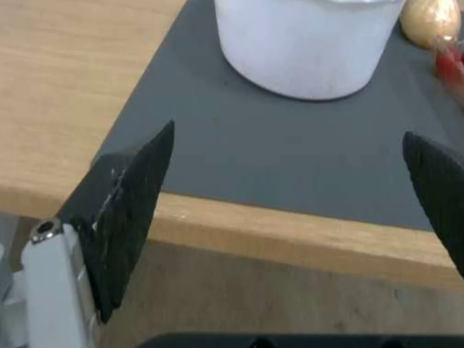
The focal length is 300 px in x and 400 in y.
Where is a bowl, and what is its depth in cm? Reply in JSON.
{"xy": [313, 24], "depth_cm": 25.2}
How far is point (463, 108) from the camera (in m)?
0.33
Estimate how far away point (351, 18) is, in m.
0.25
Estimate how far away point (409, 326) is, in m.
0.93
